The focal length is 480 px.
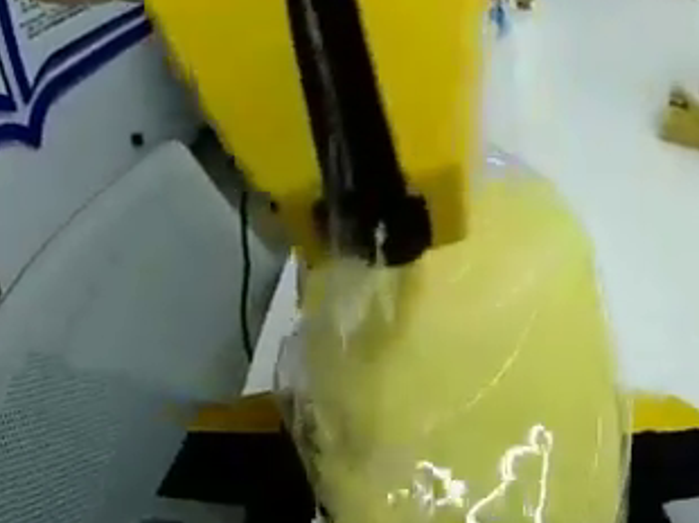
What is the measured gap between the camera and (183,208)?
39.3 cm

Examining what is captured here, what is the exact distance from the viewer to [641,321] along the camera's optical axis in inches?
13.36

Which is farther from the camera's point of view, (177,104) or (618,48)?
(177,104)

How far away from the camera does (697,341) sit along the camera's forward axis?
30.7 centimetres

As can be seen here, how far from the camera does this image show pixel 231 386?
1.261 ft

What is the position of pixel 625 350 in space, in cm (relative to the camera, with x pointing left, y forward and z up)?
(-21.0, 32.4, -7.8)

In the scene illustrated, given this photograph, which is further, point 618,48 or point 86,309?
point 618,48

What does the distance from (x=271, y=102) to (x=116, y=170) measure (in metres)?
1.984

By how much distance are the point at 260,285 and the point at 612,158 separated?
0.435m

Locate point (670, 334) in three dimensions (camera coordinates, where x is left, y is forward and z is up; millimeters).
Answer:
(-254, 320, -70)

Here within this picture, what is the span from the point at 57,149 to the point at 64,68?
0.926 ft

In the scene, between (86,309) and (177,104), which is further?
(177,104)

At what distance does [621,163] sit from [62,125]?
1681 millimetres

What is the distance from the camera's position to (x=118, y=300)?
330 millimetres

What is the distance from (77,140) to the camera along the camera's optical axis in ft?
4.971

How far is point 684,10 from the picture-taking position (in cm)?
100.4

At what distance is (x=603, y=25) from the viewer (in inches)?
36.46

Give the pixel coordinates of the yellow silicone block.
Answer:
(452,485)
